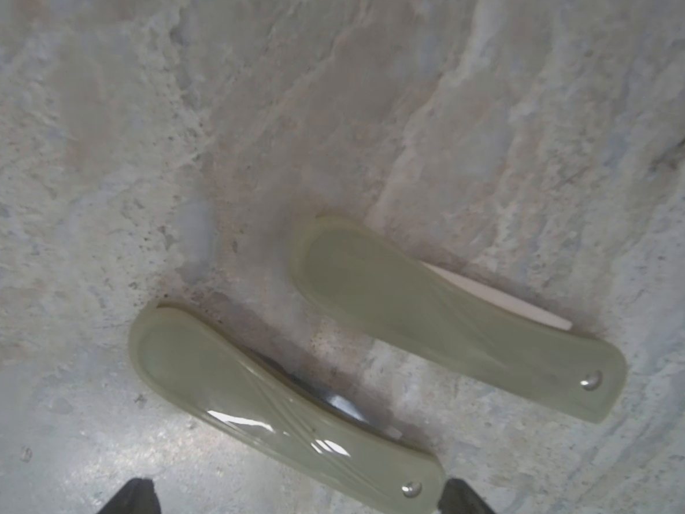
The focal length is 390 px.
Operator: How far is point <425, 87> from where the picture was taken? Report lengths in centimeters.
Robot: 9.8 centimetres
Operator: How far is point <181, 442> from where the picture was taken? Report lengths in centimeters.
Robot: 10.9 centimetres
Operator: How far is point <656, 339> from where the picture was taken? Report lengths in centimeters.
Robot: 12.9 centimetres
